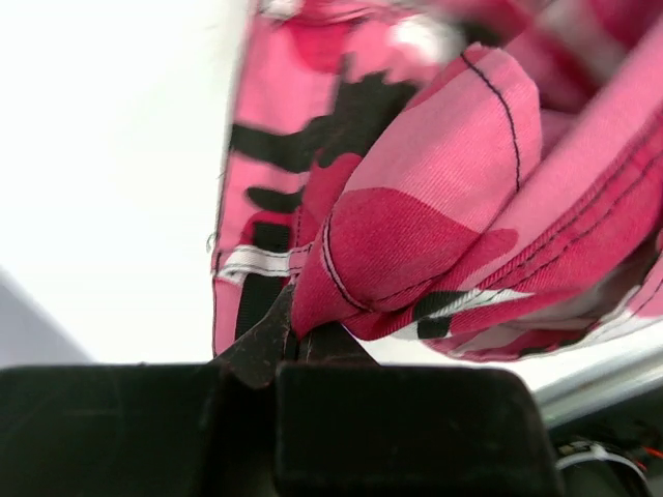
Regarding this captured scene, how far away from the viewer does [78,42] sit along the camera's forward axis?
229mm

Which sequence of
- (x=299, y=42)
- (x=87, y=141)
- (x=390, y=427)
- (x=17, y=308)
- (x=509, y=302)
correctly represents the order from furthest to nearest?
(x=17, y=308) > (x=87, y=141) > (x=299, y=42) > (x=509, y=302) > (x=390, y=427)

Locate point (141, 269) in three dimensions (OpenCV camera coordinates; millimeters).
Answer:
(-130, 12, 290)

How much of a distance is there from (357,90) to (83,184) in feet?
0.636

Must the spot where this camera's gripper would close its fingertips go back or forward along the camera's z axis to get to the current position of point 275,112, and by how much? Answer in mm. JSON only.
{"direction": "forward", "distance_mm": 50}

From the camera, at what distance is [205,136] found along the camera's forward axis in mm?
241

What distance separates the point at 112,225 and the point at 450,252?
9.95 inches

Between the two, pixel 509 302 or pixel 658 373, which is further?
pixel 658 373

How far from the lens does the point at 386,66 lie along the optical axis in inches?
7.51

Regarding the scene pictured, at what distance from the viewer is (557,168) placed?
9.4cm

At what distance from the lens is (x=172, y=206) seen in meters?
0.264

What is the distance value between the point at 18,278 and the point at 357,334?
12.47 inches

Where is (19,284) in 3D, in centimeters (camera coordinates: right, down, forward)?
(-23.7, 2.5, 31.3)

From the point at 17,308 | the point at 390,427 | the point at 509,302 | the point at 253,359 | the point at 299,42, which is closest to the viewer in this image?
the point at 390,427

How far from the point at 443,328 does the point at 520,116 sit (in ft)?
0.178

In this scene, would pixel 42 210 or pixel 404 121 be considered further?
pixel 42 210

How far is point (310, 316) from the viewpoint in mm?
104

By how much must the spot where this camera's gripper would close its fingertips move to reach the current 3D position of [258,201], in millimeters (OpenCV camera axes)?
(-27, -42, 53)

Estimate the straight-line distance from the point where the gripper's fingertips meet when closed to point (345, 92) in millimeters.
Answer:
105

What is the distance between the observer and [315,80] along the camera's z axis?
7.74 inches

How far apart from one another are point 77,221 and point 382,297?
26.1 cm

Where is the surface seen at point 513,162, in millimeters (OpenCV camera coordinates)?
(43, -21, 92)

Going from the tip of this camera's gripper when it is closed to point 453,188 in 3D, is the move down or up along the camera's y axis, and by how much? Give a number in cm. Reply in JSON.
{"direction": "up", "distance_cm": 3.1}

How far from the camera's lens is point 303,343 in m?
0.093

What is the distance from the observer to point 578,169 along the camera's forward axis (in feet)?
0.306

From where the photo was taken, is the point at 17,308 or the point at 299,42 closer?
the point at 299,42
